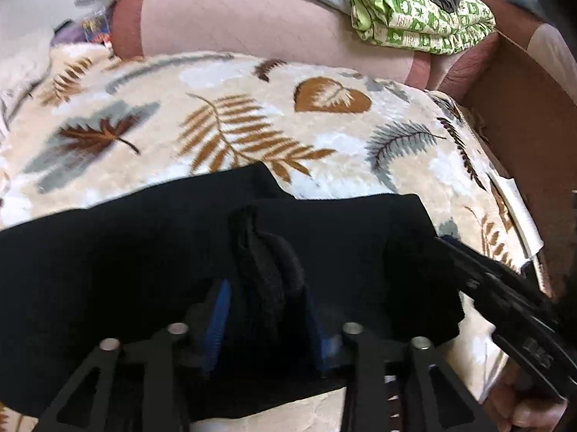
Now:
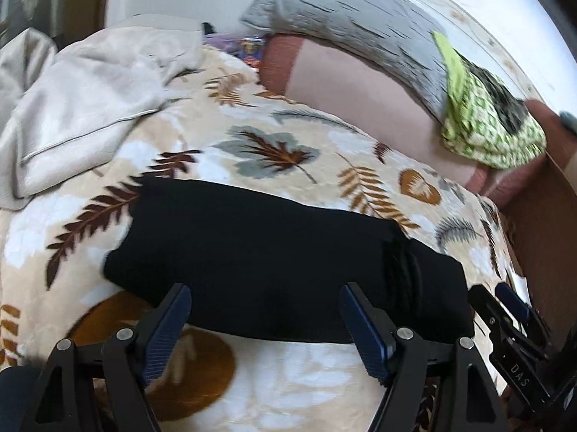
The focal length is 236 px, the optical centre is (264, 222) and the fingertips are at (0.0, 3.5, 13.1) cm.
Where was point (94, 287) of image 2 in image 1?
out of view
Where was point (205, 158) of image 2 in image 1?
[8, 195]
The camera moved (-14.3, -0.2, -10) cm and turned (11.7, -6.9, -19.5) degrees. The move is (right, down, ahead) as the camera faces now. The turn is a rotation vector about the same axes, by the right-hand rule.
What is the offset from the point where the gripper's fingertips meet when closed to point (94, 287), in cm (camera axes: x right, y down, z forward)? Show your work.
Match in image 1: out of view, so can't triangulate
Depth ≈ 15.1 cm
Right of the camera ≈ -13.9 cm
Down from the camera ≈ 5.3 cm
Offset = (right, down, depth) - fingertips = (-13.9, 5.3, 15.1) - (0.0, 3.5, 13.1) = (-13.9, 1.8, 2.0) cm
If I closed now, would that point be between the fingertips? no
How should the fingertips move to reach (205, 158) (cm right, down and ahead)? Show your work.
Match in image 1: (8, 195)
Lens distortion: too large to triangulate
Depth ≈ 25.9 cm
Right of the camera ≈ -6.8 cm
Down from the camera ≈ -7.4 cm
Offset = (right, down, depth) - fingertips = (-6.8, -7.4, 25.9) - (0.0, 3.5, 13.1) = (-6.8, -10.9, 12.8) cm
If I closed now, would that point be between the fingertips? no
